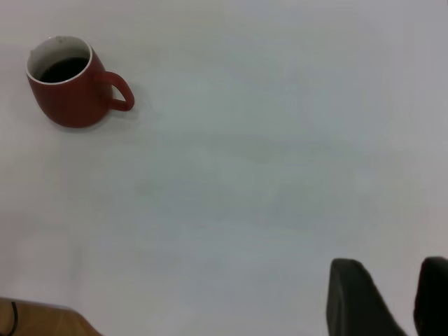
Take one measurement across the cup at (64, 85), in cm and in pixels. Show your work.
Real size ~ 9.4 cm
Edges: (36, 100), (102, 67)
Size in pixels = sqrt((102 - 36)**2 + (100 - 67)**2) = 74 px
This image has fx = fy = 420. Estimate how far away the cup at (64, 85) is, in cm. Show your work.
Depth = focal length * real size / size in pixels = 420 * 9.4 / 74 = 53.4 cm
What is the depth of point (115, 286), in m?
0.471
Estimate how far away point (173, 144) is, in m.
0.563
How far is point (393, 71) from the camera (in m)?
0.631
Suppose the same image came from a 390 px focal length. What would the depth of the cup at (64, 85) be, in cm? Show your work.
Depth = focal length * real size / size in pixels = 390 * 9.4 / 74 = 49.5 cm
